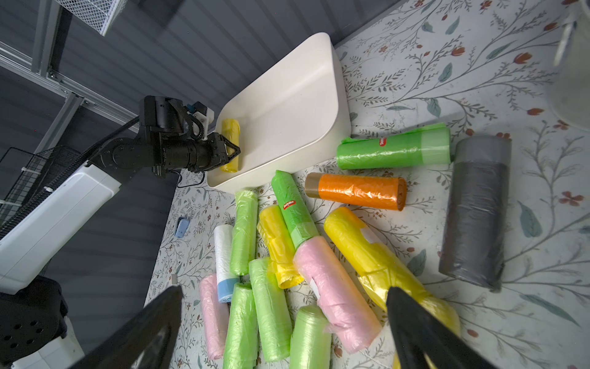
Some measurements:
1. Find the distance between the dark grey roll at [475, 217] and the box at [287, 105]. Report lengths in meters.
0.430 m
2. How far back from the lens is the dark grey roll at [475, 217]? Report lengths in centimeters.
20.8 cm
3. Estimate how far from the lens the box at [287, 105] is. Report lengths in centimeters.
53.1 cm
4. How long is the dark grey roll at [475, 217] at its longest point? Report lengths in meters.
0.146 m
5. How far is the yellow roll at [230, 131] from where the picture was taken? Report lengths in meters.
0.542 m
